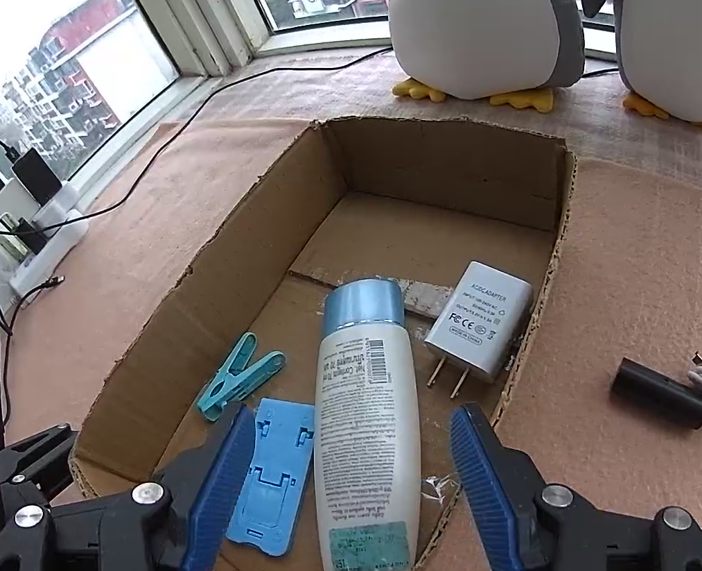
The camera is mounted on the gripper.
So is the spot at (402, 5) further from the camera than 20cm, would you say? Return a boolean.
true
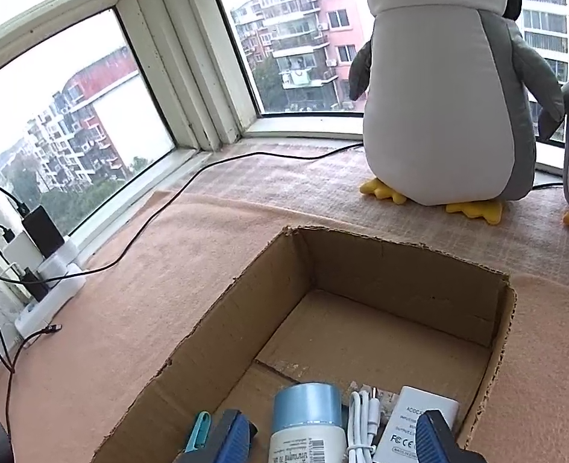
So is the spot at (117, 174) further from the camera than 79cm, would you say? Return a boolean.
false
